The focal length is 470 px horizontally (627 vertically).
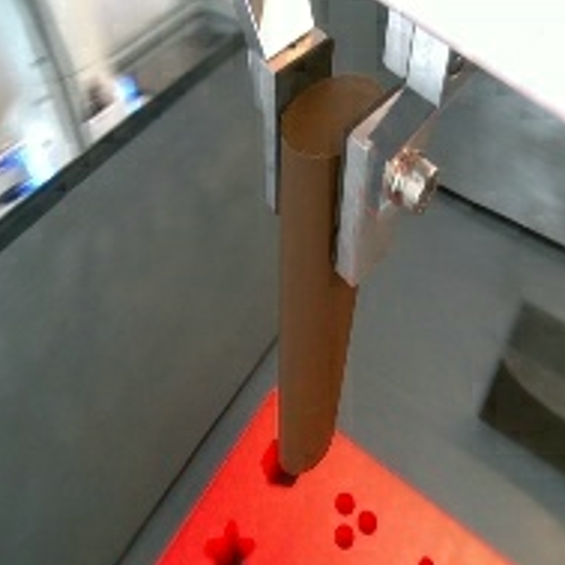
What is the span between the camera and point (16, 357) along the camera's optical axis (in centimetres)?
36.9

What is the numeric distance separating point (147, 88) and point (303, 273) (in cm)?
78.1

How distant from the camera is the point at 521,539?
0.389 metres

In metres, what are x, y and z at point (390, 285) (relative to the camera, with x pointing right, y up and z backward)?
(0.128, -0.003, -0.552)

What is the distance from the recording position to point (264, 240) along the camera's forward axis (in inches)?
20.21

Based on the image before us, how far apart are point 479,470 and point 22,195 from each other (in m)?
0.589

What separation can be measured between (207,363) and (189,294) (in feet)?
0.175

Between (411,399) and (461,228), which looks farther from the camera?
(461,228)

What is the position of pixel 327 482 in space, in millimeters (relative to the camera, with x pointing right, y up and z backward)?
(37, -122, -374)

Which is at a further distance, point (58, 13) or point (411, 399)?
point (58, 13)

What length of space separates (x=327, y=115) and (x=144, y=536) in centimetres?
37.1

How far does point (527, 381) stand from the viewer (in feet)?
1.526

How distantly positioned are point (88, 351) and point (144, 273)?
0.237ft

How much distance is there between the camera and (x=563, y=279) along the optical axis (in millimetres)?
543

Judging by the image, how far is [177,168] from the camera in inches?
18.28

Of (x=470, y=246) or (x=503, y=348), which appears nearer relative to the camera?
(x=503, y=348)

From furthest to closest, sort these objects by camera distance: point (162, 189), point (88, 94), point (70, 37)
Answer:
point (88, 94) > point (70, 37) > point (162, 189)

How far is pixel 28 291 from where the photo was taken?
379 millimetres

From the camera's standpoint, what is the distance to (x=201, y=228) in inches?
18.60

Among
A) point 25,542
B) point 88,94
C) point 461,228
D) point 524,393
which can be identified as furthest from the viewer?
point 461,228

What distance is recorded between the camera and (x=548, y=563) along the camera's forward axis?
0.377 metres

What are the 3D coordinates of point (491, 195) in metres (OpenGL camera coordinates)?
(0.271, 0.084, -0.601)

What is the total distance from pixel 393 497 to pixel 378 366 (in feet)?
0.470
